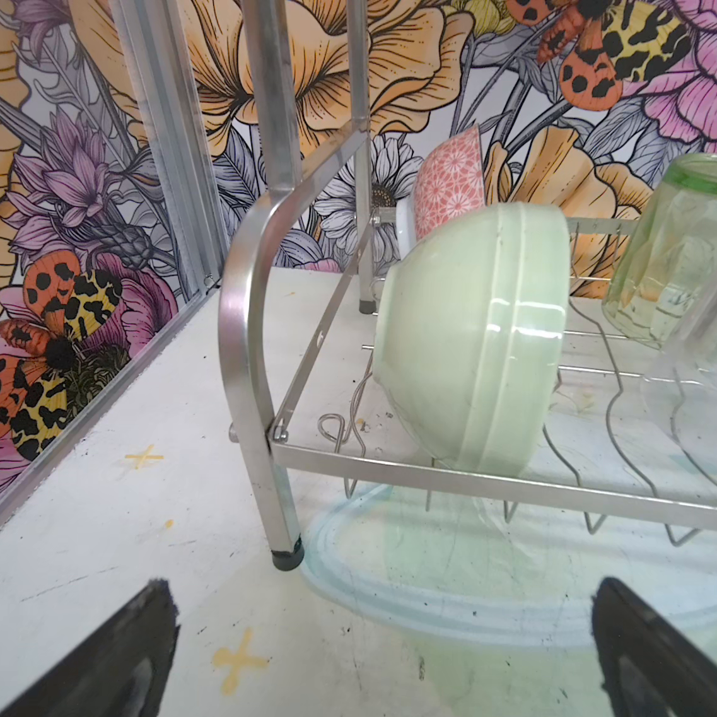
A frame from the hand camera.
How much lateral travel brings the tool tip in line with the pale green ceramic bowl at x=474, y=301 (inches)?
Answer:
Right 1.2 inches
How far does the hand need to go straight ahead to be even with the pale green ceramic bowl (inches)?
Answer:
3.0 inches
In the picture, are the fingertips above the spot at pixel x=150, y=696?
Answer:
Yes
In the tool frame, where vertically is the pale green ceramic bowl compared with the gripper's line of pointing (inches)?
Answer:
Up 1.6 inches
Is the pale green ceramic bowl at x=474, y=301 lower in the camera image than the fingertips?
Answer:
No
